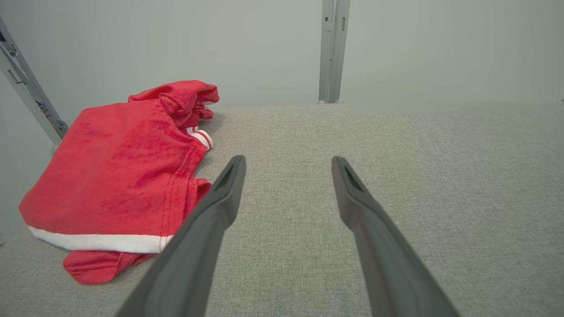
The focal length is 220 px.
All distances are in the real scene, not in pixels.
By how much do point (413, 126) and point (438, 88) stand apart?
1.904ft

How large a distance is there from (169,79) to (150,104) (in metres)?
0.552

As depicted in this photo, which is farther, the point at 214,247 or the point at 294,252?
the point at 294,252

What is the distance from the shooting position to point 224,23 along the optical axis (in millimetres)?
639

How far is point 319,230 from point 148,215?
16.0 cm

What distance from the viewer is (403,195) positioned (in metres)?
0.227

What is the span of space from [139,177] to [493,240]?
1.106 feet

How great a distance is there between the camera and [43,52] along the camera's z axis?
0.663 metres

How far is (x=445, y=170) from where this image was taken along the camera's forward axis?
25.1 cm

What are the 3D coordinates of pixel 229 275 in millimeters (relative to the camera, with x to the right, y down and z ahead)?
(-43, 104, 178)

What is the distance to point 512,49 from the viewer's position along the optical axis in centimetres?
67.8

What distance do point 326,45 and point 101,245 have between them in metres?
0.714

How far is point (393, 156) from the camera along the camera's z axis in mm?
276

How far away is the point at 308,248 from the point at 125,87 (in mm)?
863

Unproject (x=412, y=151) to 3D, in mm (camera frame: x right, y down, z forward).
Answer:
(174, 0, 284)

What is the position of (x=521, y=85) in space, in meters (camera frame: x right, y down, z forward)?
(0.889, -0.246, 0.750)

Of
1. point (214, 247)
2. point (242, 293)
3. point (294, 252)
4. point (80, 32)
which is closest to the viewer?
point (214, 247)

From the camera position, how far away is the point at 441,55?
2.268ft

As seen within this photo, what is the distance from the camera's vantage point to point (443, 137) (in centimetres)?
30.6

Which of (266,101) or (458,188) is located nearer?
(458,188)

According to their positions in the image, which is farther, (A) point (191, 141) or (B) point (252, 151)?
(B) point (252, 151)

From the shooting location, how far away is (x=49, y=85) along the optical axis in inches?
28.79

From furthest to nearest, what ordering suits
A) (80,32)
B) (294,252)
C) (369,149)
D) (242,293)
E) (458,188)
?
(80,32) → (369,149) → (458,188) → (294,252) → (242,293)
